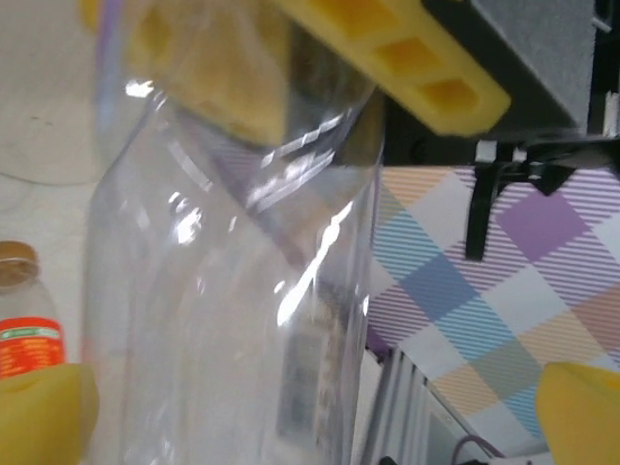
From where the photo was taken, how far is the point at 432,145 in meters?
0.12

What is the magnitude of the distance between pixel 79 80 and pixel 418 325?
0.58m

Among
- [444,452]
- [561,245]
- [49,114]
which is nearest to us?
[49,114]

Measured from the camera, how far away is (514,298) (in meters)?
0.65

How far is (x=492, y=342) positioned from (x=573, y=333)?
11.3cm

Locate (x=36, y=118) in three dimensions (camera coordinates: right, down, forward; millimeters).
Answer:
(-224, -93, 355)

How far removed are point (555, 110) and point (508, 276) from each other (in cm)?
63.4

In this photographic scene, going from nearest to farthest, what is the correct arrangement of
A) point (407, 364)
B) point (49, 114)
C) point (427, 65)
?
point (427, 65) < point (49, 114) < point (407, 364)

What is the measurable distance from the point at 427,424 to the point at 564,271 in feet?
0.97

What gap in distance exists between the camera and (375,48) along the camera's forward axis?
66 mm

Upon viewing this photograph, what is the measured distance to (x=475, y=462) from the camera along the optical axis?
410 millimetres

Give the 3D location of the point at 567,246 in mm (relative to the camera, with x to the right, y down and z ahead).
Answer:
(352, 19, 598)

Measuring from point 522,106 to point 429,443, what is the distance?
677 millimetres

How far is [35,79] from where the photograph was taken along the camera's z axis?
0.33 m

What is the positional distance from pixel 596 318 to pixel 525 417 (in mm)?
210

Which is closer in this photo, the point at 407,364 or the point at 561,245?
the point at 561,245

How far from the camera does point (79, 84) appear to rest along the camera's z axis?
0.34m

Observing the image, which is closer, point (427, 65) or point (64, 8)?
point (427, 65)

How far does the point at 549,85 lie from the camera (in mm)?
61

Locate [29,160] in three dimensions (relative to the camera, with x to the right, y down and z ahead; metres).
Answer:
(-0.250, -0.065, 0.388)

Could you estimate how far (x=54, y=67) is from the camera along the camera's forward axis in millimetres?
324

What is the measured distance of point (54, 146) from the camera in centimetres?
38.3

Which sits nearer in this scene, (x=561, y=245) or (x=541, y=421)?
(x=541, y=421)
